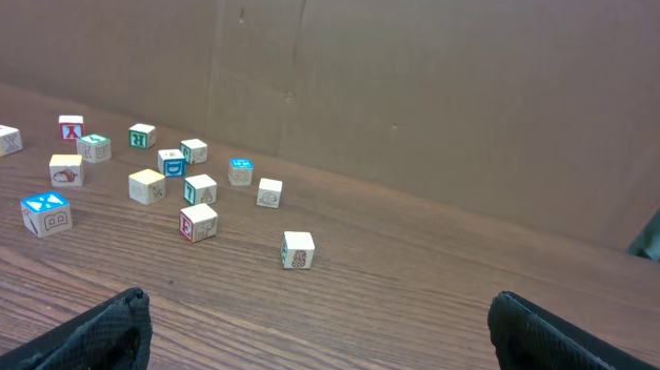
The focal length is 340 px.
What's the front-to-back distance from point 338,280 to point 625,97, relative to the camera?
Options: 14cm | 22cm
14cm
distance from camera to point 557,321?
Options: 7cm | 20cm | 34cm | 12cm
7cm
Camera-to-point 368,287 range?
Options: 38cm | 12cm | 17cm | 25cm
38cm
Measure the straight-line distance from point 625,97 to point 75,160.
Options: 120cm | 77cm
77cm
